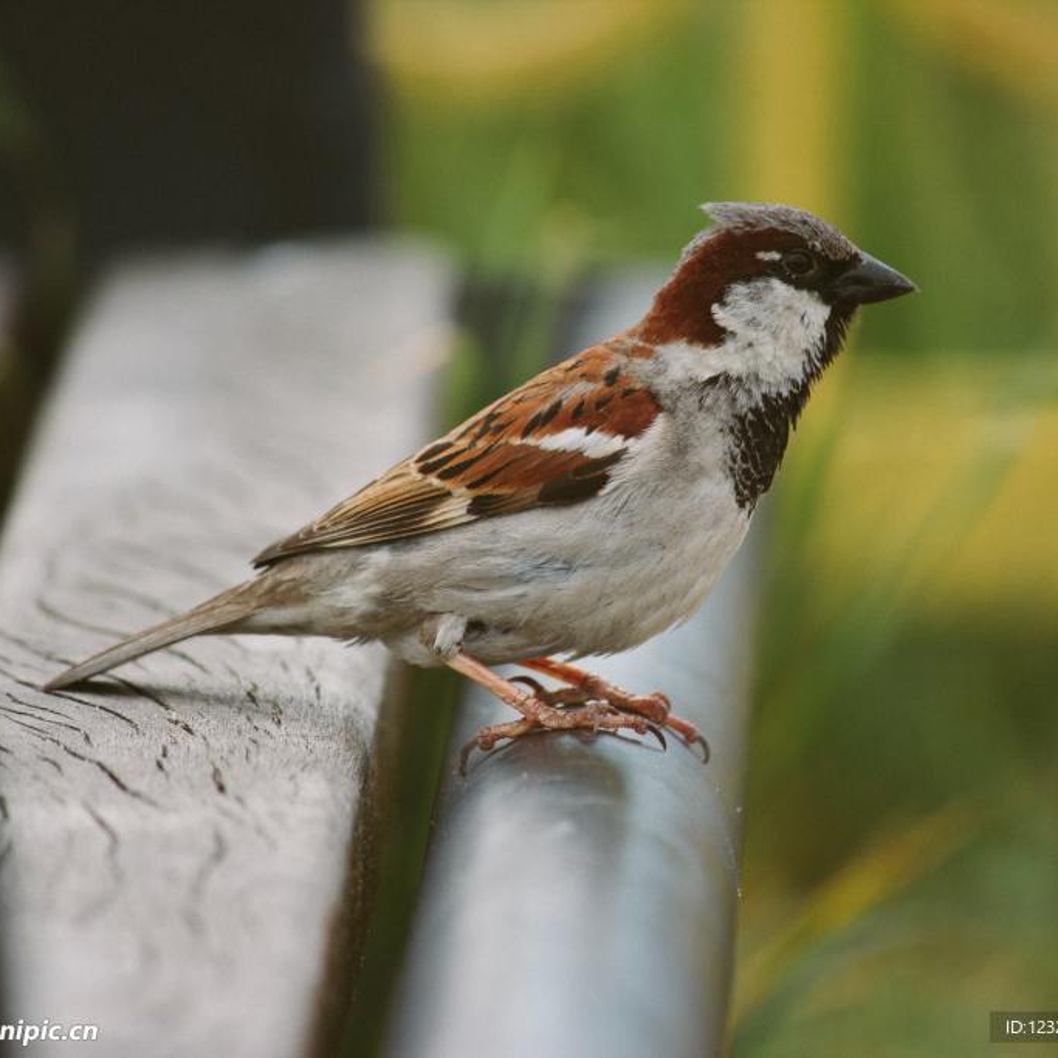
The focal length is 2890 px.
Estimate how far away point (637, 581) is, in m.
0.450
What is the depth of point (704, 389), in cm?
45.9
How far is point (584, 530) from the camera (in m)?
0.466
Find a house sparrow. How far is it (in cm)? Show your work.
Location: (578, 488)
Edges: (45, 685), (896, 273)
Apparent size = √((896 - 45)² + (685 - 273)²) = 945 px
True size ≈ 15.0 cm
Depth = focal length · true size / apparent size = 2890 · 15.0 / 945 = 45.9 cm
